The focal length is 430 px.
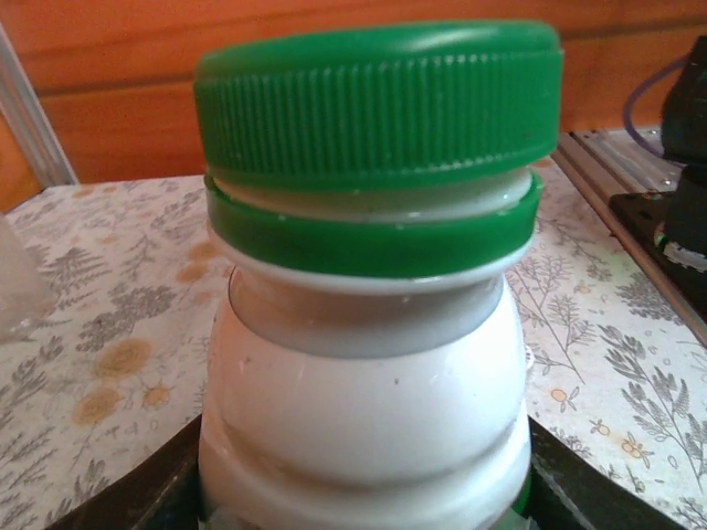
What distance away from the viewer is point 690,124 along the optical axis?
0.263 m

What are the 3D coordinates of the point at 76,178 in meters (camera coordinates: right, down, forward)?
(-0.450, -0.139, 0.692)

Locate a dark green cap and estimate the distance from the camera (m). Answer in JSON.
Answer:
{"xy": [376, 105], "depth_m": 0.042}

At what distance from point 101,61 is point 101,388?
0.505m

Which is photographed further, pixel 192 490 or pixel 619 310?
pixel 619 310

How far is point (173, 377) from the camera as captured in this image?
0.947 ft

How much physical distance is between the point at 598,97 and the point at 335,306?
2.121 feet

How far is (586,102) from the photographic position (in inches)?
22.31

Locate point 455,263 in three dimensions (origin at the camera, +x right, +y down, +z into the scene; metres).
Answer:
(0.012, 0.000, 0.050)

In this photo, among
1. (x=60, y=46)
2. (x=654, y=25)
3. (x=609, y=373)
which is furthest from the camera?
(x=60, y=46)

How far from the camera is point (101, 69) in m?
0.594

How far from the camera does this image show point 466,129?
4.4cm

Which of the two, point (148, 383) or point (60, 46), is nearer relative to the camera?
point (148, 383)

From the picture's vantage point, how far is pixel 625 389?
24.2 cm

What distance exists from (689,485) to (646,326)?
11.0cm

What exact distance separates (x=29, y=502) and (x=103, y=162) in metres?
0.577

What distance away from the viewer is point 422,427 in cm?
4.8

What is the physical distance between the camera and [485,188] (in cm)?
4.9

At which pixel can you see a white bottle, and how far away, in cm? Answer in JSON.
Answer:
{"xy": [365, 409], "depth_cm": 4.7}
